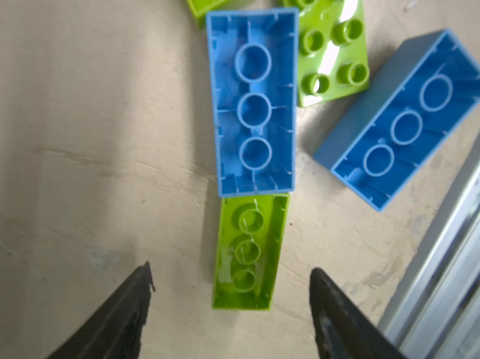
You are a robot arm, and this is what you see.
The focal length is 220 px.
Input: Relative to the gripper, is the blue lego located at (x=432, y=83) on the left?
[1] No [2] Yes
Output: 1
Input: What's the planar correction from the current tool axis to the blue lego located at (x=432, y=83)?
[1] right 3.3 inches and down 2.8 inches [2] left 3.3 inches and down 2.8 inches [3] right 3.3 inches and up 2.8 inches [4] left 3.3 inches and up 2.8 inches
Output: 3
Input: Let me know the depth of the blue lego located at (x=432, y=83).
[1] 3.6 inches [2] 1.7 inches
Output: 1
